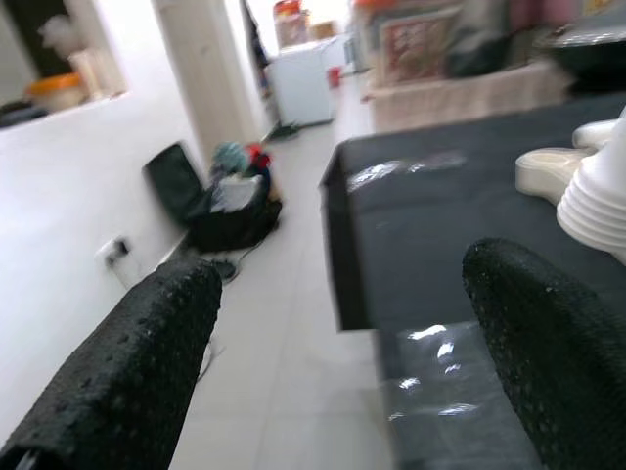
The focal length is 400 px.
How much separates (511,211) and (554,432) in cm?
41.1

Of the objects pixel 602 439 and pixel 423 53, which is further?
pixel 423 53

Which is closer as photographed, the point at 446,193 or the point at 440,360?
the point at 440,360

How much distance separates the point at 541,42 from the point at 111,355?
3.947 feet

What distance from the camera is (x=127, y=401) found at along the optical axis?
0.194 feet

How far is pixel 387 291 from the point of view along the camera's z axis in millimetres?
354

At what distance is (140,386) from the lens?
62mm

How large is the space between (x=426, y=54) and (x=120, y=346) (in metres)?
1.35

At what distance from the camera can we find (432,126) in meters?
0.80

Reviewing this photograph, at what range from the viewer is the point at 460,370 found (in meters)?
0.27

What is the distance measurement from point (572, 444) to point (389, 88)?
52.00 inches

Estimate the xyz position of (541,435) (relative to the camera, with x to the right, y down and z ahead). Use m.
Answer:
(0.041, 0.037, 0.072)

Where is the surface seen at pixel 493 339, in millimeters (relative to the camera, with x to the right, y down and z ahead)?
(39, 23, 87)

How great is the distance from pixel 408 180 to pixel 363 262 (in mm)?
203

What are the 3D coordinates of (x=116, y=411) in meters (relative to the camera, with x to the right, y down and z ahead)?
(-0.029, 0.026, 0.057)

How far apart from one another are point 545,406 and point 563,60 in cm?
112.8

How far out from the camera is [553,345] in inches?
2.66

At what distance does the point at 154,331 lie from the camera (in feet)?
0.22

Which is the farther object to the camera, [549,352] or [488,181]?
[488,181]

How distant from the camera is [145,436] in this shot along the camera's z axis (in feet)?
0.21

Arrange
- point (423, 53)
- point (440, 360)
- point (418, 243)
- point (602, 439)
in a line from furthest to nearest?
point (423, 53)
point (418, 243)
point (440, 360)
point (602, 439)

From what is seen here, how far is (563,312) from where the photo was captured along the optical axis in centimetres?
6.7

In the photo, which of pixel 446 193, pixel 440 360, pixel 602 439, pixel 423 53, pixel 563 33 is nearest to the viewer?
pixel 602 439
